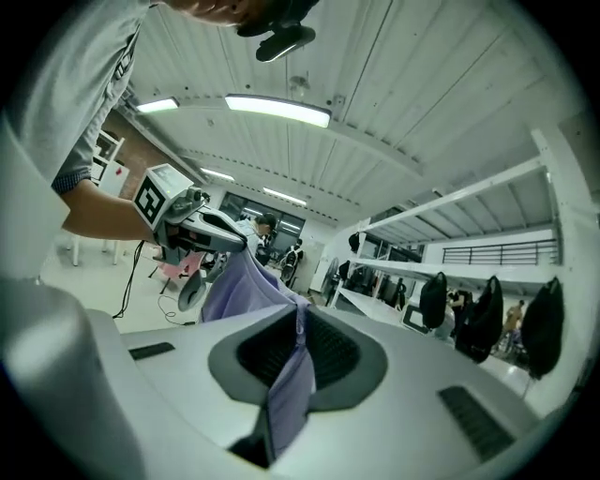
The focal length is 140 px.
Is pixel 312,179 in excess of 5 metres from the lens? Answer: No
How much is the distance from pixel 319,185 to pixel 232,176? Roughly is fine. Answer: Approx. 2.4 metres
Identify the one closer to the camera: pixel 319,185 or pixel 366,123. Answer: Pixel 366,123
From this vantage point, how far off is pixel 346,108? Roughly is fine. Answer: Approx. 1.1 metres
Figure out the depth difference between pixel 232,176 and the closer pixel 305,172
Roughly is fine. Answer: Approx. 0.9 metres
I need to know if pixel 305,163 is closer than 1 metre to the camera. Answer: No
